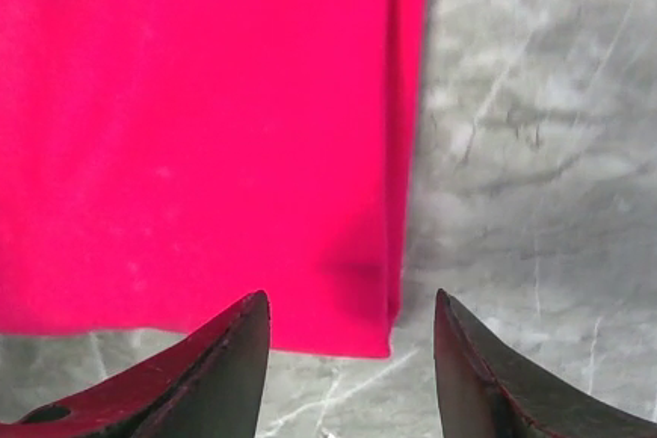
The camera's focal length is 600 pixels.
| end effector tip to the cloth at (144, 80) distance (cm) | 9 |
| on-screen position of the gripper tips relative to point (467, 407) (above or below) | above |
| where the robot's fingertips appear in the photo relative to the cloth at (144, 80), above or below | below |
